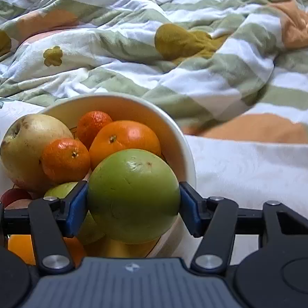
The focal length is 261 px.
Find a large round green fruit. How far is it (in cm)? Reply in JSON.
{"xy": [133, 194], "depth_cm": 11.3}
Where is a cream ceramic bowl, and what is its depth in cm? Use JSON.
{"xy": [182, 138], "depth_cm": 19.8}
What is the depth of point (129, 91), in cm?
56.3
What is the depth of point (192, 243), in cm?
17.7
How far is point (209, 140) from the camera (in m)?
0.25
